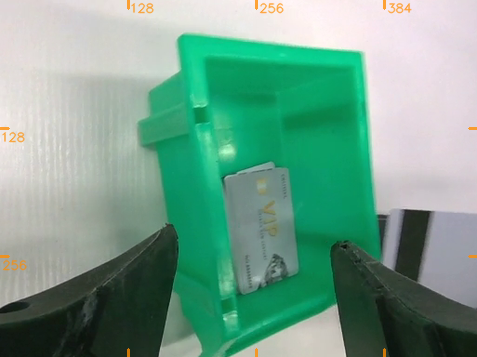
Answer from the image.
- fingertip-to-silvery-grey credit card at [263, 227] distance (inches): 5
